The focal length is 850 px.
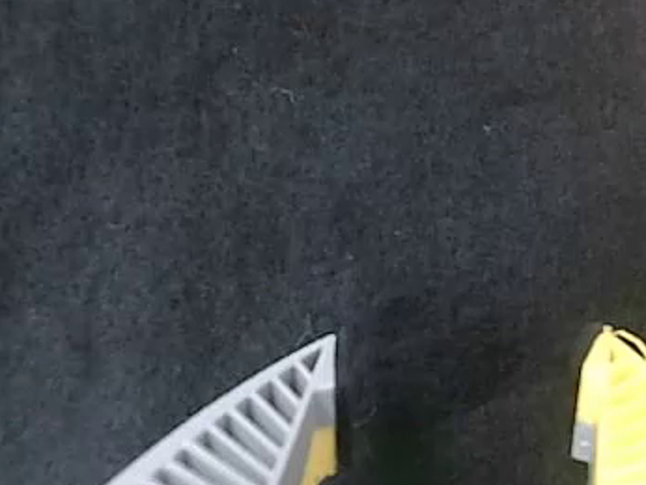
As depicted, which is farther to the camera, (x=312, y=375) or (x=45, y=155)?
(x=45, y=155)

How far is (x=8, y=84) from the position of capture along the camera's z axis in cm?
14.5

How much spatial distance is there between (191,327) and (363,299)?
0.092 feet

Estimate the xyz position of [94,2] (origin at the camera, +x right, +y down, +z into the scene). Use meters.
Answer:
(-0.038, -0.040, 0.146)

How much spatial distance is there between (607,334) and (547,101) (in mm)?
40

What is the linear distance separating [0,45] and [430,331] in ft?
0.281

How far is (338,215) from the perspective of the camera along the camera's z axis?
0.459 feet

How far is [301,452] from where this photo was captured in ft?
0.349

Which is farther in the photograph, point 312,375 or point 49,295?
point 49,295

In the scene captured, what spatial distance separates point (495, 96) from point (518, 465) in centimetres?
6.1

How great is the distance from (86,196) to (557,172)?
7.8 cm

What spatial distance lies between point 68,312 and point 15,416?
0.018 m

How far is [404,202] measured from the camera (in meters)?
0.140

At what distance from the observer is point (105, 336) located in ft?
0.462

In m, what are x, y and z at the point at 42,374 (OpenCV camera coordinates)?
(-0.045, 0.021, 0.141)

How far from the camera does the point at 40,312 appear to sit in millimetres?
142

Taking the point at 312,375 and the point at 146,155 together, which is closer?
the point at 312,375

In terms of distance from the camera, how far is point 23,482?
14.0cm

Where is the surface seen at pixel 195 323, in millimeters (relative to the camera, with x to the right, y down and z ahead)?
(-21, 13, 140)

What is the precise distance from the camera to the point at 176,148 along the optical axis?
143mm

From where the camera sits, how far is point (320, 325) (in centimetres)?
13.9
